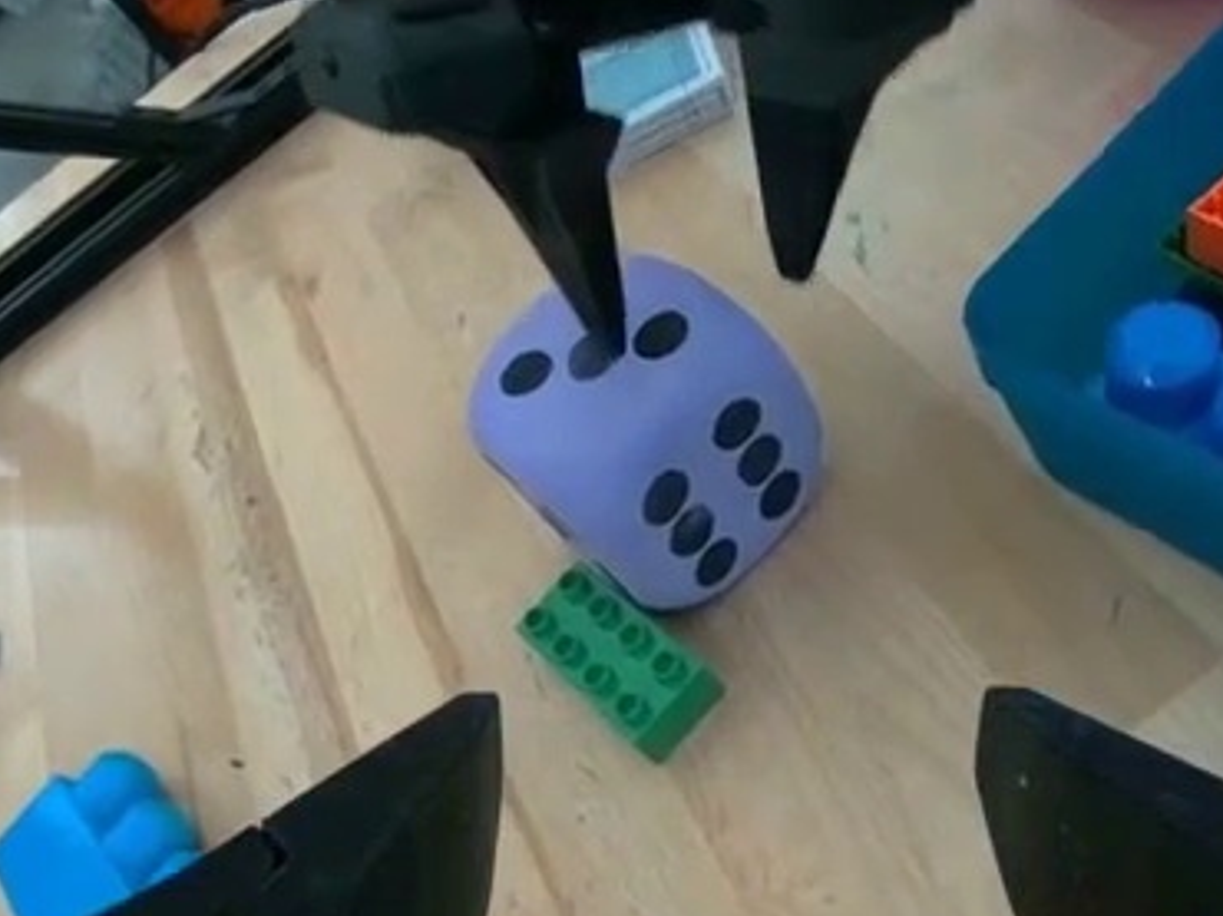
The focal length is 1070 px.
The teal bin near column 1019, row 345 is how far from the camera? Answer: It's roughly 288 millimeters from the lens.
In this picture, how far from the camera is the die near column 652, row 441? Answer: Close to 288 millimeters.
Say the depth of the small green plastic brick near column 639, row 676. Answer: 319 millimeters.
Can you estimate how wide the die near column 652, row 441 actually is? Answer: I'd estimate 103 millimeters.
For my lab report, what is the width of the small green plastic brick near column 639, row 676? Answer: It's about 30 millimeters across.
